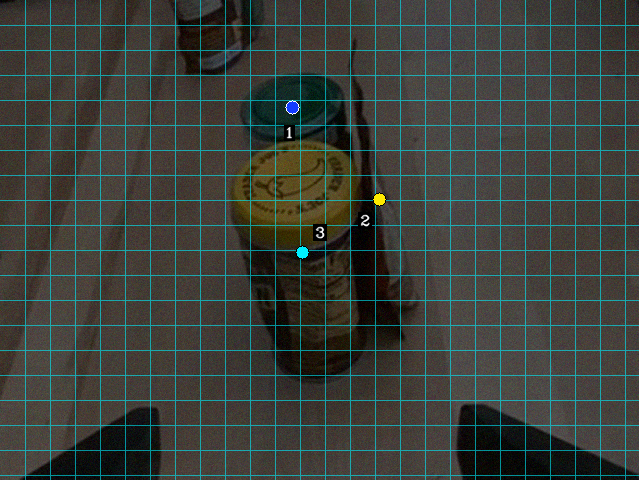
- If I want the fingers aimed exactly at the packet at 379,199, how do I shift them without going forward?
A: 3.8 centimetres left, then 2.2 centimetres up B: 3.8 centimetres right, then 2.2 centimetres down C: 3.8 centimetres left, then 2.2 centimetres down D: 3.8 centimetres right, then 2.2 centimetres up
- D
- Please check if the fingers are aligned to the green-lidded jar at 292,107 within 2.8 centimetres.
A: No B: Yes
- A
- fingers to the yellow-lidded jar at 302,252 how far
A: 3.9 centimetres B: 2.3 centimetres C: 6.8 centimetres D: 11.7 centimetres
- D
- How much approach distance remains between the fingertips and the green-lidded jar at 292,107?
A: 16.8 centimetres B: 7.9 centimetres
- A
